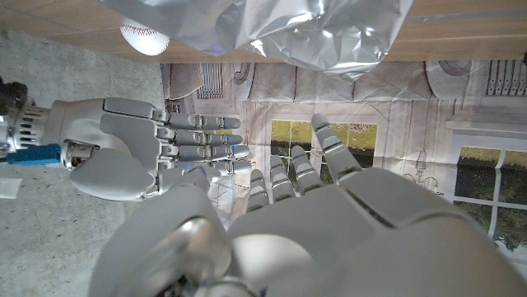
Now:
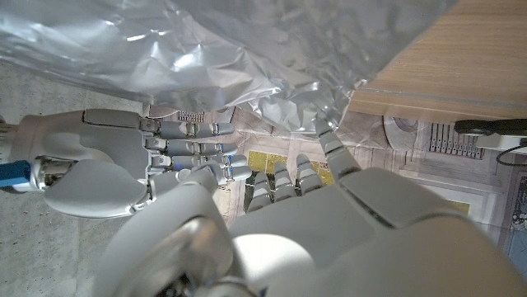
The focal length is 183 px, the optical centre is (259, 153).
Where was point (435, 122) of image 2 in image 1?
[495, 59]
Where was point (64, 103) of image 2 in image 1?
[94, 92]
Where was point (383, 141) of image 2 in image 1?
[425, 91]
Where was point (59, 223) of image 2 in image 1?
[107, 203]
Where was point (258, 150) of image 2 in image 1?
[281, 119]
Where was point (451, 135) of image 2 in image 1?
[517, 72]
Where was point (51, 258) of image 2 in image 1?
[105, 233]
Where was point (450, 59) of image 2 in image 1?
out of view
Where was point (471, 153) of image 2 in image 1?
out of view
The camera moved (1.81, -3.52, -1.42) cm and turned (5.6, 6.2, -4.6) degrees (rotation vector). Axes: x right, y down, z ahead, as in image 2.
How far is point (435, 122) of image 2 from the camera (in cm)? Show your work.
In image 1: (495, 59)
Lens distortion: small, but non-square pixels can throw off triangulation
Depth ≈ 51.6 cm
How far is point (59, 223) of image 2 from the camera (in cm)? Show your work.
In image 1: (107, 203)
Lens distortion: small, but non-square pixels can throw off triangulation
Depth ≈ 72.1 cm
